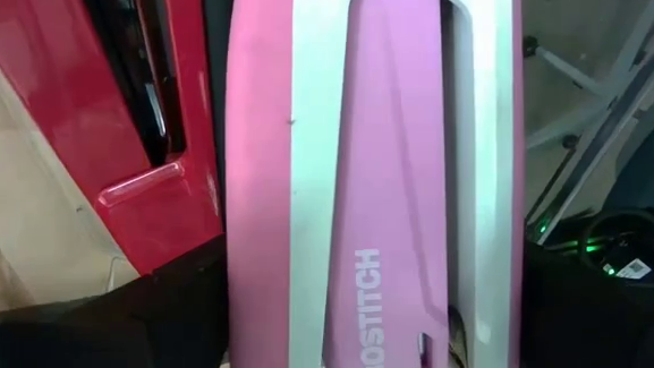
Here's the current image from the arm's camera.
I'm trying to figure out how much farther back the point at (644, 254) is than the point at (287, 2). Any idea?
22.7 centimeters, approximately.

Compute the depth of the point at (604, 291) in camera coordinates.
The depth is 6.7 centimeters.

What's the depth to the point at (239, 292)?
I'd estimate 7.6 centimeters.

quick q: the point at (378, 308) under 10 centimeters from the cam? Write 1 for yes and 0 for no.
1

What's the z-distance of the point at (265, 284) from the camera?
Looks like 7.4 centimeters.

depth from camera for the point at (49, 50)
It's about 8.5 centimeters away.

